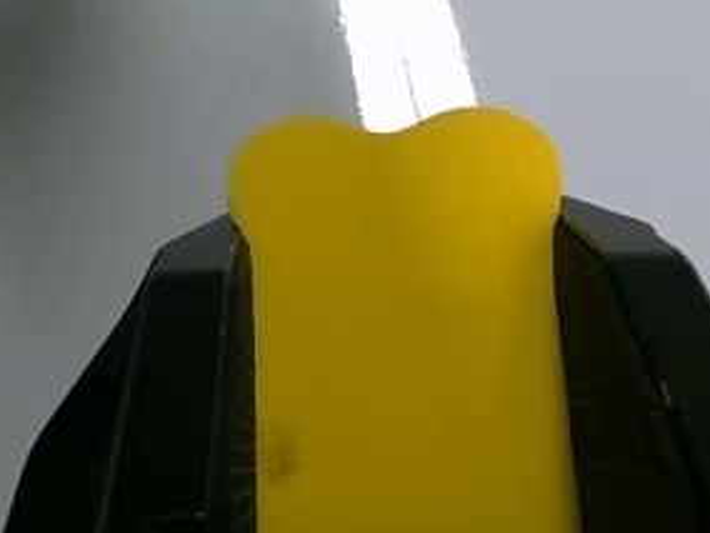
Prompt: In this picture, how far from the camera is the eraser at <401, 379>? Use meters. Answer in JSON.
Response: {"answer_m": 0.087}

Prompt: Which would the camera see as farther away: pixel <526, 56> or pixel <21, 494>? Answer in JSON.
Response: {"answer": "pixel <526, 56>"}

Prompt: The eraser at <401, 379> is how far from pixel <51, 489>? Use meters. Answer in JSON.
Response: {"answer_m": 0.033}

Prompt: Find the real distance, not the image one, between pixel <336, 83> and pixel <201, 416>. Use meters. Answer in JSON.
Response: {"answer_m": 0.057}

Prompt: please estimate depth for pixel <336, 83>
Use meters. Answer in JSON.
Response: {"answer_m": 0.114}

